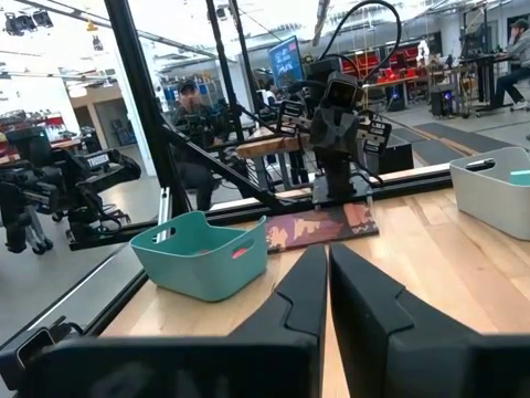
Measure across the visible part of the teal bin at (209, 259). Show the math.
Physical span ≈ 19.9 cm
Edge pixels: (134, 250), (266, 261)
Span in the image = √((266 − 134)² + (261 − 250)²) = 132 px
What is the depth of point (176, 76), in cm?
469.0
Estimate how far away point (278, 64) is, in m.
3.377
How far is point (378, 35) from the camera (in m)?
4.877
